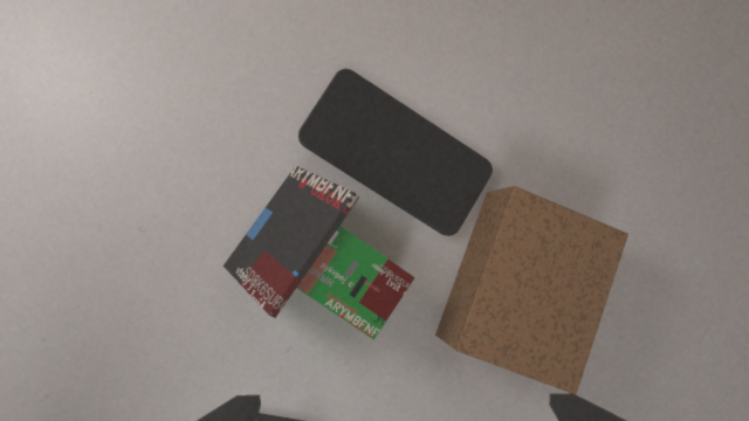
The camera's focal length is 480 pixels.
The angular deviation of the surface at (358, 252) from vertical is 90°.
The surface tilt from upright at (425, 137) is 90°.
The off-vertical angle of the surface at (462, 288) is 0°.
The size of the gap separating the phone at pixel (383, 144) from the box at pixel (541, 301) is 0.005m.
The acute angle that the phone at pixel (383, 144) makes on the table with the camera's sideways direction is 32°.
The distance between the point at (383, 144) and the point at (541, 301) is 0.164m.
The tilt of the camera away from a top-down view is 9°.
